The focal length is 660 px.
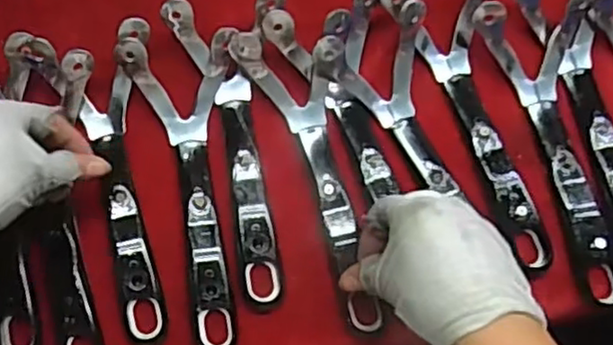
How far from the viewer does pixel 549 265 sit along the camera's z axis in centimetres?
49.7

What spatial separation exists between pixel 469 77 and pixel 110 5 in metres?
0.277

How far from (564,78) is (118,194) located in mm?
340

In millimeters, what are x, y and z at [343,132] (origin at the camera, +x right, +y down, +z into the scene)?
(25, -29, 495)

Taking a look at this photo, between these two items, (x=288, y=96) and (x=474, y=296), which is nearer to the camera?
(x=474, y=296)

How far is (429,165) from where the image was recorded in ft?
1.621

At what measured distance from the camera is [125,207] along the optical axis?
17.81 inches

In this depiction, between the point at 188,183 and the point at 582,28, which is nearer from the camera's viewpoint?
the point at 188,183

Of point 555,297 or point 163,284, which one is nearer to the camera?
point 163,284

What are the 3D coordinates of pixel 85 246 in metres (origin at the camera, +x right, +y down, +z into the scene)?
(-0.152, 0.051, 0.440)

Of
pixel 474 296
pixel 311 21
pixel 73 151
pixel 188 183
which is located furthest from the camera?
pixel 311 21

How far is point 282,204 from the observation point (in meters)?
0.469

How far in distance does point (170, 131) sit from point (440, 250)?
0.207 m

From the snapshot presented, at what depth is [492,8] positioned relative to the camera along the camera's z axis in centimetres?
50.9

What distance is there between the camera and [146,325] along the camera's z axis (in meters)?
0.439

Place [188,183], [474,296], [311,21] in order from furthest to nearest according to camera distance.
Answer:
1. [311,21]
2. [188,183]
3. [474,296]

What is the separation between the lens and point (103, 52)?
1.579 feet

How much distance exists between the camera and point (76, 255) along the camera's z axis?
0.435 m

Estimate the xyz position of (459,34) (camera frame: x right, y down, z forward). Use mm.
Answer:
(112, -104, 527)

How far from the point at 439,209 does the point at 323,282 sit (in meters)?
0.107

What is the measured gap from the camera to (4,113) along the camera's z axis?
1.198 ft

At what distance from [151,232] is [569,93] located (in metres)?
0.324

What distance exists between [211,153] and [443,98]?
0.580 feet
